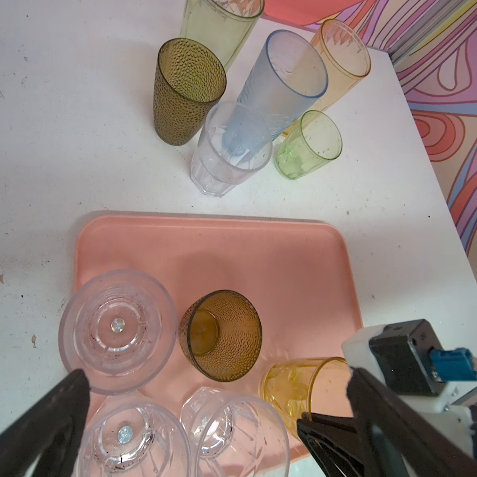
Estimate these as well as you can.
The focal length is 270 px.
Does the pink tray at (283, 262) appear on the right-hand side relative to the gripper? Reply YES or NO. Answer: YES
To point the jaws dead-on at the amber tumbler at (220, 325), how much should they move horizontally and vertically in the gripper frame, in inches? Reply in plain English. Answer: The sideways and vertical offset from the gripper's axis to the amber tumbler at (220, 325) is 0.2 in to the right and 5.6 in down.
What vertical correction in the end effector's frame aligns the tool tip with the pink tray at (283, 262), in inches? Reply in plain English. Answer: The up/down offset of the pink tray at (283, 262) from the tool axis, in the tool frame, is 4.6 in down.
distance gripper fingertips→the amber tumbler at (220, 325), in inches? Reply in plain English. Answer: The Euclidean distance from the gripper fingertips to the amber tumbler at (220, 325) is 8.8 in.
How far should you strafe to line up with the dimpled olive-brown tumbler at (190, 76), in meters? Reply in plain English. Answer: Laterally, the dimpled olive-brown tumbler at (190, 76) lies away from the gripper tips by 0.029 m to the left.
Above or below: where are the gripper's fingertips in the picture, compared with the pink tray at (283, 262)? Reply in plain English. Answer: In the picture, the gripper's fingertips are below the pink tray at (283, 262).
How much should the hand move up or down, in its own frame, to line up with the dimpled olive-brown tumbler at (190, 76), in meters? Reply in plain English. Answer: The gripper's vertical error to the dimpled olive-brown tumbler at (190, 76), expressed in its own frame, is 0.102 m up.
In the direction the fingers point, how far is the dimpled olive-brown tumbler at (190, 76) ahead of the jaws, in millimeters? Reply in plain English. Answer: In the gripper's forward direction, the gap from the tips to the dimpled olive-brown tumbler at (190, 76) measures 310 mm.
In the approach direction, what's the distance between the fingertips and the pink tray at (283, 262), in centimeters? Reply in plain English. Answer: The remaining forward travel before the fingers are even with the pink tray at (283, 262) is 26.1 cm.
